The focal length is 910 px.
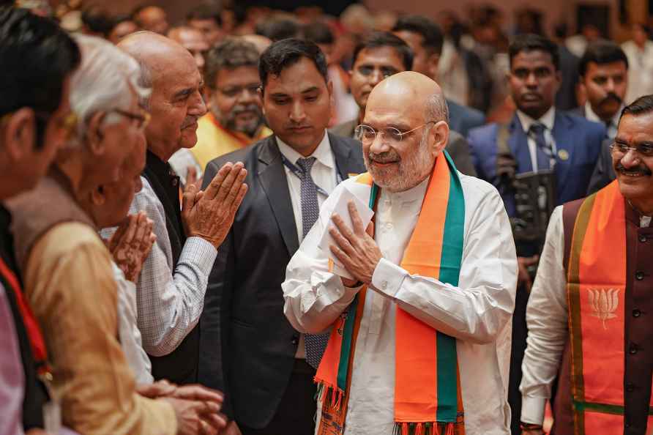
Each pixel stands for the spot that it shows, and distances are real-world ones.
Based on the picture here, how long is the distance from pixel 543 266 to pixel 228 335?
4.20 feet

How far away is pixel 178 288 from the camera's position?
2859 millimetres

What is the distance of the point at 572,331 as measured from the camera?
11.3 ft

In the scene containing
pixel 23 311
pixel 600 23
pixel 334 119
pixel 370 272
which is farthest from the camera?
pixel 600 23

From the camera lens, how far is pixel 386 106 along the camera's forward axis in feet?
10.3

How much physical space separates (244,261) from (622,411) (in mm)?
1534

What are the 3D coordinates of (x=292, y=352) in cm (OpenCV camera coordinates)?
(-13, 53, 356)

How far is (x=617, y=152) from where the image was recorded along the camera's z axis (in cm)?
339

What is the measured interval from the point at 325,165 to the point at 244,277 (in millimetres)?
595

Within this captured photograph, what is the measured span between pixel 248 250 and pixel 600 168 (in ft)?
6.75

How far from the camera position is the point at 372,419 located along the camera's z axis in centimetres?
296

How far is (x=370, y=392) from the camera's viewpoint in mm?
2977

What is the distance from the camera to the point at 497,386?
9.91 ft

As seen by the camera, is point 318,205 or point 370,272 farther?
point 318,205

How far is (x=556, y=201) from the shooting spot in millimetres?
4719

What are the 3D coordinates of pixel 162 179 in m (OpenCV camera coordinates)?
(-0.56, -0.13, 3.09)

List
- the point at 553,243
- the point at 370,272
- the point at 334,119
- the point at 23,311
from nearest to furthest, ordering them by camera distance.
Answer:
the point at 23,311 < the point at 370,272 < the point at 553,243 < the point at 334,119

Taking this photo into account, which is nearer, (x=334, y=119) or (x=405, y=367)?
(x=405, y=367)

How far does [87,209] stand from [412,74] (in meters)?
1.34

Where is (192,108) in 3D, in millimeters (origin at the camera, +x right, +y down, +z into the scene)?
(-464, -378, 3152)

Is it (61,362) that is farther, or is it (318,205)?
(318,205)

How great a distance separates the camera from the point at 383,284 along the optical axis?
289 cm

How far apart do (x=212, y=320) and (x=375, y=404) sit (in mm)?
856
